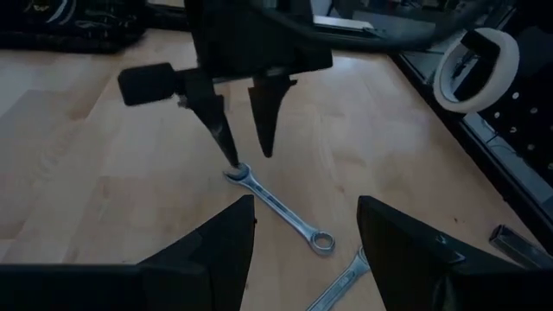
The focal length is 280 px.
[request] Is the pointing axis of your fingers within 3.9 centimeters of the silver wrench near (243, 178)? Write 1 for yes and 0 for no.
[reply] 0
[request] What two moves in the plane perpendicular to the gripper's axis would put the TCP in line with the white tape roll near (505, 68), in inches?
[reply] Right by 9.3 inches / up by 1.6 inches.
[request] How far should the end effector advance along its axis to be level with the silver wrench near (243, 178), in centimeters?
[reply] 18.2 centimeters.
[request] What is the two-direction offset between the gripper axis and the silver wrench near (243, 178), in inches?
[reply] Left by 2.0 inches / down by 2.9 inches.
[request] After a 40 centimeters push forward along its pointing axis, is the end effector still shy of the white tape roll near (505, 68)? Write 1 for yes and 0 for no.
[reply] 0
